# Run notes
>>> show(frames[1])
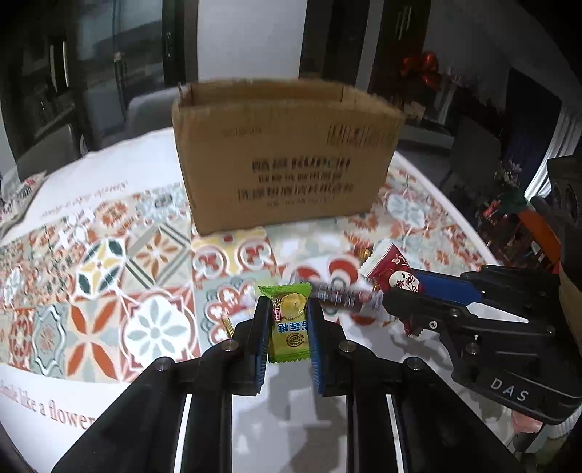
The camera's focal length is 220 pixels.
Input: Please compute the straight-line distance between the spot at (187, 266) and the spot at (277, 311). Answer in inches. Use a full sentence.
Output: Taking depth into account, the spot at (187, 266) and the spot at (277, 311) are 5.8 inches apart.
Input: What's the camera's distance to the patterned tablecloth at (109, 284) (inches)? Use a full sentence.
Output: From the lens, the patterned tablecloth at (109, 284) is about 7.8 inches away.
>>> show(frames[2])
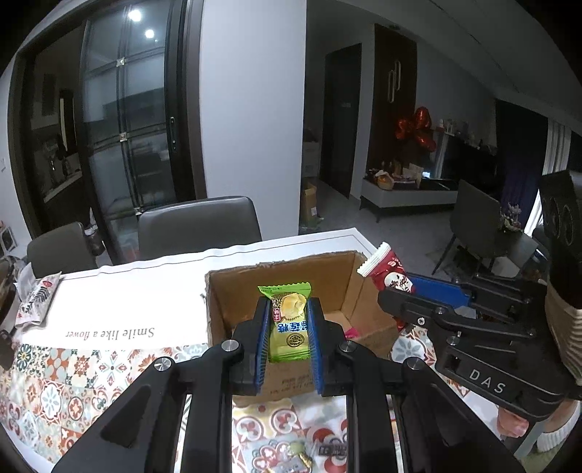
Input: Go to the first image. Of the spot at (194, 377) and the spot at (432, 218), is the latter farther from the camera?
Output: yes
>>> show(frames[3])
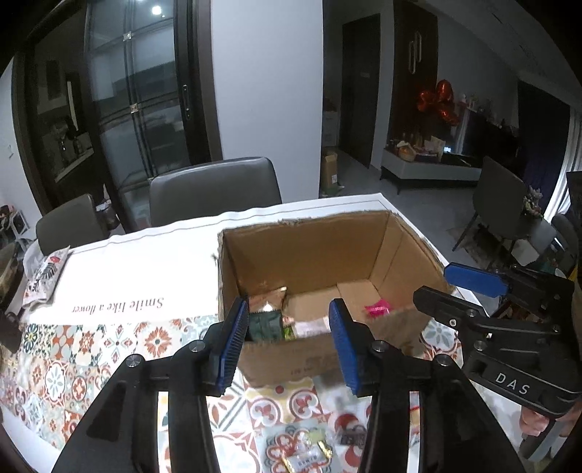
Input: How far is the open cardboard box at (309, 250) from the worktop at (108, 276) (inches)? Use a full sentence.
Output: The distance separating the open cardboard box at (309, 250) and the worktop at (108, 276) is roughly 18.3 inches.
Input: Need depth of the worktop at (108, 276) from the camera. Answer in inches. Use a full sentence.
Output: The scene depth at the worktop at (108, 276) is 15.7 inches.
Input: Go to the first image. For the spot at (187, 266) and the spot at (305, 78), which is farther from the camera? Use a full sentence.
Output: Between the spot at (187, 266) and the spot at (305, 78), the object deeper in the scene is the spot at (305, 78).
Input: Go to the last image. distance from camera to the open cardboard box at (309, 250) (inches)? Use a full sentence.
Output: The scene depth at the open cardboard box at (309, 250) is 11.9 inches.
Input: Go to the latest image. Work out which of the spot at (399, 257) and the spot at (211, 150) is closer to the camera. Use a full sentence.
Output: Of the spot at (399, 257) and the spot at (211, 150), the shallower in depth is the spot at (399, 257).
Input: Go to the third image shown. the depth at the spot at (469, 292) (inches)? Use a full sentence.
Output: The estimated depth of the spot at (469, 292) from the camera is 13.4 inches.
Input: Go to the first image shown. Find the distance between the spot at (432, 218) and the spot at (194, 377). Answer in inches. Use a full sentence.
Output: From the spot at (432, 218) to the spot at (194, 377) it is 15.4 inches.
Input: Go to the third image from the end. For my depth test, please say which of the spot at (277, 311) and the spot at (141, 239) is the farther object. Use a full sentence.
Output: Out of the spot at (277, 311) and the spot at (141, 239), the one further from the camera is the spot at (141, 239).
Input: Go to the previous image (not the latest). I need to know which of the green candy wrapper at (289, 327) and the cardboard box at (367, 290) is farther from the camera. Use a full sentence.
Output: From the camera's viewpoint, the farther of the green candy wrapper at (289, 327) and the cardboard box at (367, 290) is the cardboard box.
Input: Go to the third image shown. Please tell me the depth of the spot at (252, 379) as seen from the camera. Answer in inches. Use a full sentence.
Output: The photo places the spot at (252, 379) at a depth of 8.7 inches.
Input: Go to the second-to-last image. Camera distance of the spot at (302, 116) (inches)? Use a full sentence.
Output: The depth of the spot at (302, 116) is 45.8 inches.
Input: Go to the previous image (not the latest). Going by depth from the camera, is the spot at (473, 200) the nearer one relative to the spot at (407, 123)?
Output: yes
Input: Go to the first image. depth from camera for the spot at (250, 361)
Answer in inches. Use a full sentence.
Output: The spot at (250, 361) lies at roughly 3.0 inches from the camera.
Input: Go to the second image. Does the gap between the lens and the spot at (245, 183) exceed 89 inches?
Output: no
